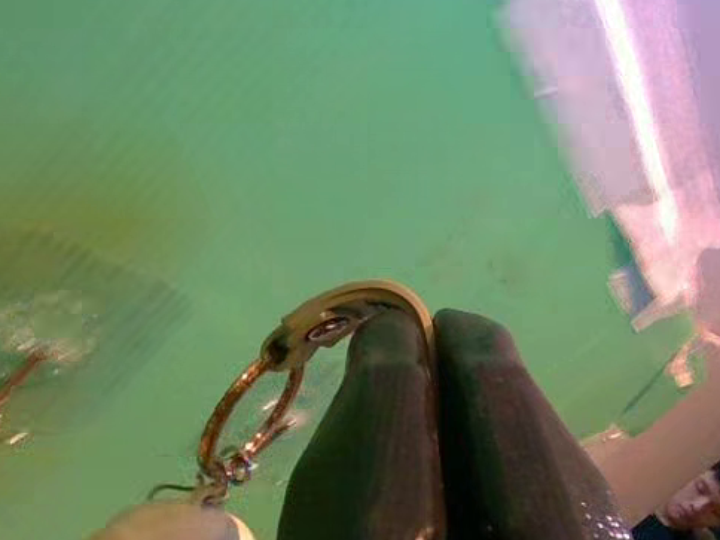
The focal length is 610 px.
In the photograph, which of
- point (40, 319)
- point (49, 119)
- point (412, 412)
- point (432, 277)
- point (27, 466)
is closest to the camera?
point (412, 412)

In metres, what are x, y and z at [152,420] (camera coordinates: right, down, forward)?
(-0.056, 0.041, 0.163)

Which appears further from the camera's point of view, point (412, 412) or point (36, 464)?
point (36, 464)

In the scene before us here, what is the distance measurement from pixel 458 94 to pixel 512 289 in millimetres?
87

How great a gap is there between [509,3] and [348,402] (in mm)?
101

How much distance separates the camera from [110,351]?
5.53 inches

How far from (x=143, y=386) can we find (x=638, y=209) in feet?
0.568

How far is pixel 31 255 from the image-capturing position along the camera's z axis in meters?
0.115

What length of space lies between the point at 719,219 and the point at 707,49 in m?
0.102

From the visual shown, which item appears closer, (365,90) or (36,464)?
(365,90)

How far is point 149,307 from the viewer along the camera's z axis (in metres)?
0.137

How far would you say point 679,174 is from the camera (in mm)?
214

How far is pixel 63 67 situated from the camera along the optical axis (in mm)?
96

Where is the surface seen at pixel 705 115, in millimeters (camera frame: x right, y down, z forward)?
(114, -51, 198)

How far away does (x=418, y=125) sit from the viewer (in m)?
0.139

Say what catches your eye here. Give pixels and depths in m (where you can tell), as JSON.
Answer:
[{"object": "metal key ring", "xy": [295, 365]}, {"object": "hook", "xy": [21, 368], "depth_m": 0.132}, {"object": "person", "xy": [702, 505]}]

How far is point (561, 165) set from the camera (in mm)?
176

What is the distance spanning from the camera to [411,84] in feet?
0.429
